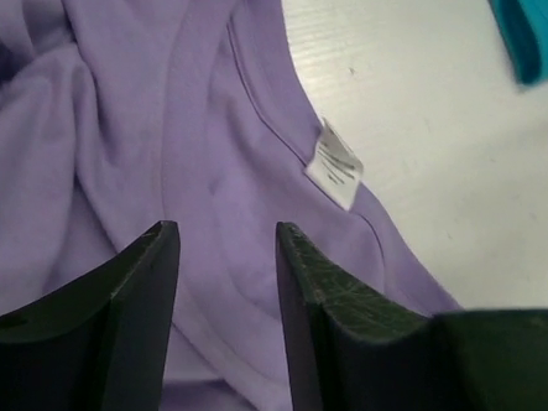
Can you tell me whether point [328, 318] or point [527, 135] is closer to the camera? point [328, 318]
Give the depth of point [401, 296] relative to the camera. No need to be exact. 23 cm
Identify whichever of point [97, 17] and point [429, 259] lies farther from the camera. point [429, 259]
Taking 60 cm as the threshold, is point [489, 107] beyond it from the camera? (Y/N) N
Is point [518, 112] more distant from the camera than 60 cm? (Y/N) N
